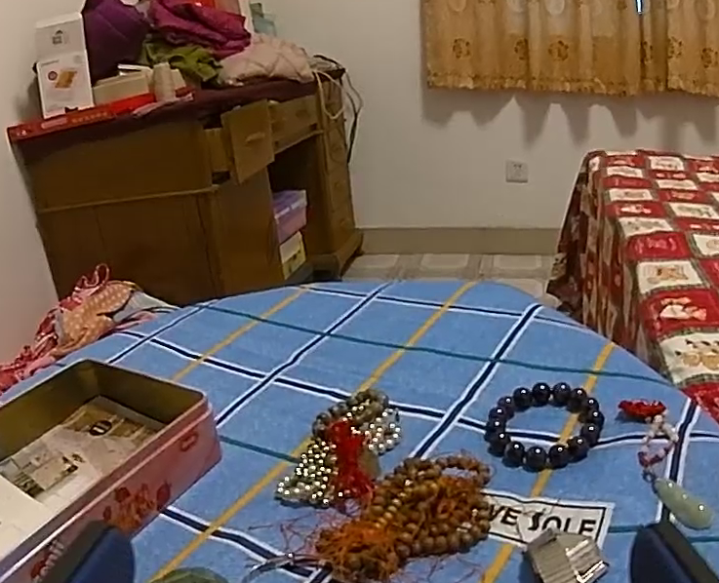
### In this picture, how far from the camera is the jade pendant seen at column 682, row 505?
0.271 m.

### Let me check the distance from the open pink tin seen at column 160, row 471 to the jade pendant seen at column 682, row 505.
0.303 m.

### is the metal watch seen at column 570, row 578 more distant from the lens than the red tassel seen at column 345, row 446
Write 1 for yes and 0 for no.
0

